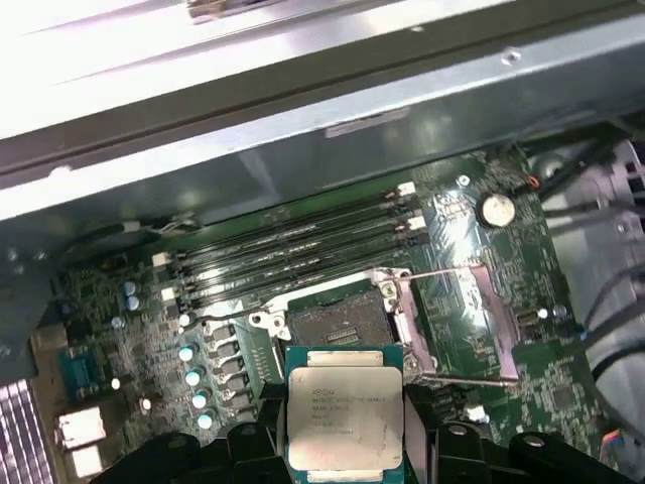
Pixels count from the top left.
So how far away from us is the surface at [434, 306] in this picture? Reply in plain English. The surface at [434, 306] lies at roughly 24.7 cm from the camera.
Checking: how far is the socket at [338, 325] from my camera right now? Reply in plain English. The depth of the socket at [338, 325] is 24.2 cm.
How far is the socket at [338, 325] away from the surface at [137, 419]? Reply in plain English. The straight-line distance between the socket at [338, 325] and the surface at [137, 419] is 13.6 cm.
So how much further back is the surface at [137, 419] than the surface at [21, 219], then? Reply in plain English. Along the optical axis, the surface at [137, 419] is offset behind the surface at [21, 219] by 14.1 cm.
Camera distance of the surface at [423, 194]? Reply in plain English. The surface at [423, 194] appears at a camera distance of 24.9 cm.
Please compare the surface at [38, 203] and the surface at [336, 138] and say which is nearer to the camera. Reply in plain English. Between the surface at [38, 203] and the surface at [336, 138], the one more in the foreground is the surface at [38, 203].
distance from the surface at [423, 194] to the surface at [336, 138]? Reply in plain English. The straight-line distance between the surface at [423, 194] and the surface at [336, 138] is 11.5 cm.
